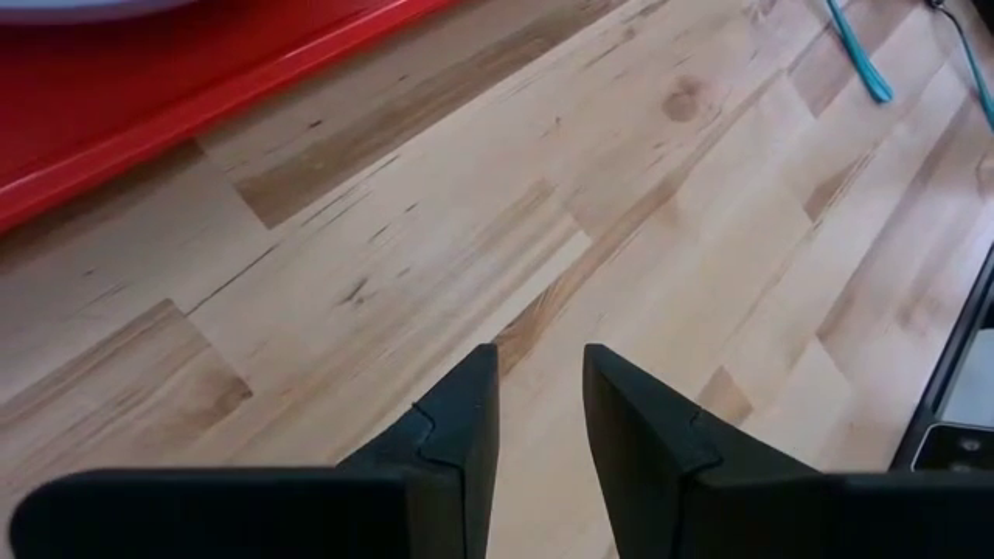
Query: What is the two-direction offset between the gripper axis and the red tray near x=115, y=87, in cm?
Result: left: 14.5, up: 6.0
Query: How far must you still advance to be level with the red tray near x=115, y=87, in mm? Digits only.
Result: 89
